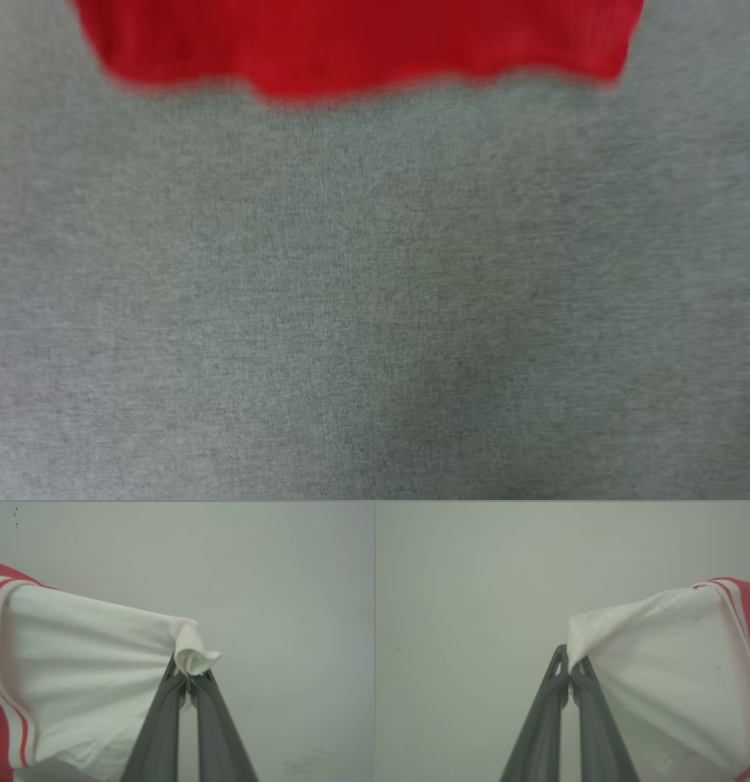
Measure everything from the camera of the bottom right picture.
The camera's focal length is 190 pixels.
The estimated depth of point (524,640) from the camera is 0.398 metres.
From the lens, point (615,515) is about 0.411 metres away.
Measured from the camera, point (470,735) is 0.391 metres away.
The range from the camera to point (420,612) is 0.396 metres.
The depth of point (421,544) is 0.391 metres.
In the real scene, point (615,515) and point (421,544) are separated by 0.416 metres, point to point.
